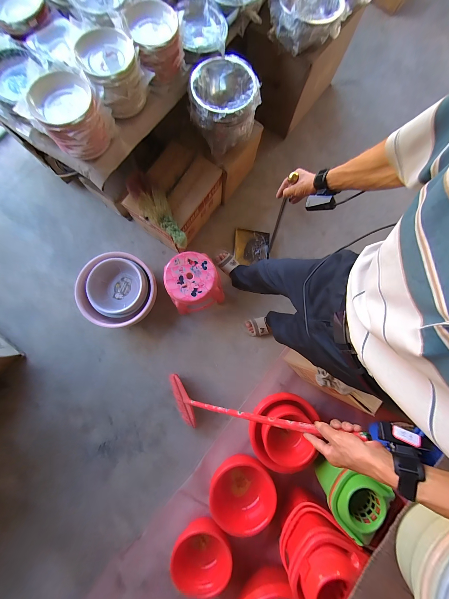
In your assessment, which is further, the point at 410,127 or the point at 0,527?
the point at 0,527

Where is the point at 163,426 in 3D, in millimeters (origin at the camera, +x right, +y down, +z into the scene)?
(-353, 733, 1243)

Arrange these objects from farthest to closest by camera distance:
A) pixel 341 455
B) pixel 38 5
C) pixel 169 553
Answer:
1. pixel 169 553
2. pixel 38 5
3. pixel 341 455

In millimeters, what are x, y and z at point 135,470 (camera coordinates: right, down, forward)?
(-494, 952, 1203)

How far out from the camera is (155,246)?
53.67 inches

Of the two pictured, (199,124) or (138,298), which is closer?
(199,124)

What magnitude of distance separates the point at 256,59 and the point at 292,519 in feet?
7.508

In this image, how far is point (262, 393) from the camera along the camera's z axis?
1263mm

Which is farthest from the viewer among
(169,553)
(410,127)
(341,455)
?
(169,553)

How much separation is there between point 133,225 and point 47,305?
0.678m

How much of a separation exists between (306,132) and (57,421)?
248.2cm

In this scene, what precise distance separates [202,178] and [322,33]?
94.0cm

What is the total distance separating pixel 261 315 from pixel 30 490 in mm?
1605

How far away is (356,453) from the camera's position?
0.373m

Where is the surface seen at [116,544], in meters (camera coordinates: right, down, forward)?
(-0.577, 1.311, 1.154)

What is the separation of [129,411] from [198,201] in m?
1.226

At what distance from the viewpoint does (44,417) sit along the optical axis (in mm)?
1222

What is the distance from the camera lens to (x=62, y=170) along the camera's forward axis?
110.0cm

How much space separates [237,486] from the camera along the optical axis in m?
1.167

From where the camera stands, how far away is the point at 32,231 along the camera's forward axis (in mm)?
1352

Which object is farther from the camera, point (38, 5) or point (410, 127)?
point (38, 5)

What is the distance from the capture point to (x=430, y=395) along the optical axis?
0.843ft

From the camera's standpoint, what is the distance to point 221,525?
1029 millimetres
